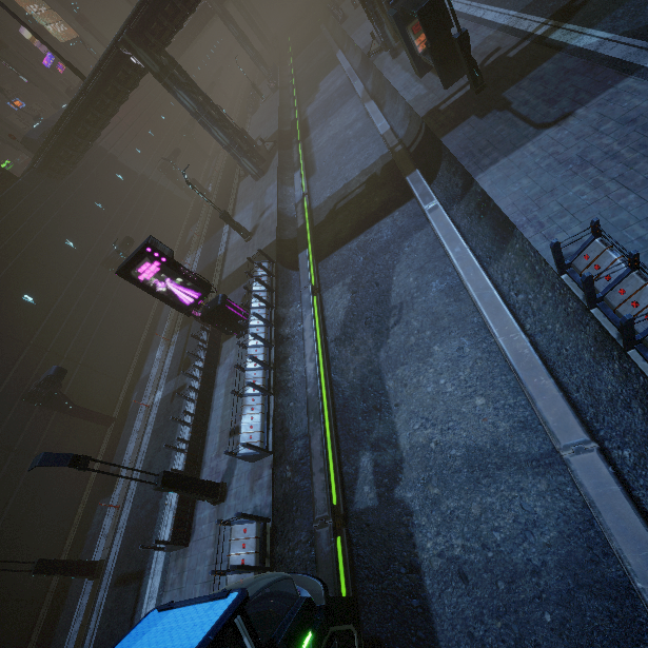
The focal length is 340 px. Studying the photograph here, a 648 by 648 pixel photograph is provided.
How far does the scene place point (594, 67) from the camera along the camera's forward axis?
11.3 meters

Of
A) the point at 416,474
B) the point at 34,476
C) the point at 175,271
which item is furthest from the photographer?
the point at 34,476

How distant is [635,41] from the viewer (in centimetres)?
1079

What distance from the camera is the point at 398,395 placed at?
36.1 feet

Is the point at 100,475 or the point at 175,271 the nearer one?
the point at 175,271

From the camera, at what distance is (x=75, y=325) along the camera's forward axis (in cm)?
2307

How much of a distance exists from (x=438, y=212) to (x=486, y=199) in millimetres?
1818

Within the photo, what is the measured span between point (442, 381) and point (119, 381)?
895 inches

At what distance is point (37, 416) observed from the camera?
749 inches

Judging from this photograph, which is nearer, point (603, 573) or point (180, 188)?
point (603, 573)

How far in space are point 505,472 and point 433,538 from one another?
240cm

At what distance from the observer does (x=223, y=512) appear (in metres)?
11.7

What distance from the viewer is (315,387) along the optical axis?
12.5 meters

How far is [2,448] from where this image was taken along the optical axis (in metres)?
17.5

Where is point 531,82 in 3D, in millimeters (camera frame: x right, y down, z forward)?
(8106, -9417, 12977)

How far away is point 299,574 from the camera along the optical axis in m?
7.16

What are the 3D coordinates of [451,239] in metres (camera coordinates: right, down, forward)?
(4.56, -3.02, 11.97)

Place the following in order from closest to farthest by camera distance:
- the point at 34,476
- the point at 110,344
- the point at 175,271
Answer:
1. the point at 175,271
2. the point at 34,476
3. the point at 110,344

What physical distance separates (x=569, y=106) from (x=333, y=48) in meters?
36.2

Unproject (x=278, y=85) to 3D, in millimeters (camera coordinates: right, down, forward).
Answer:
(-5984, -31782, 44478)

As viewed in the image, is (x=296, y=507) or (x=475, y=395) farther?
(x=296, y=507)

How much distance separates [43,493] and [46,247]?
16.6 metres

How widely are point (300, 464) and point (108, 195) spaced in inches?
1266
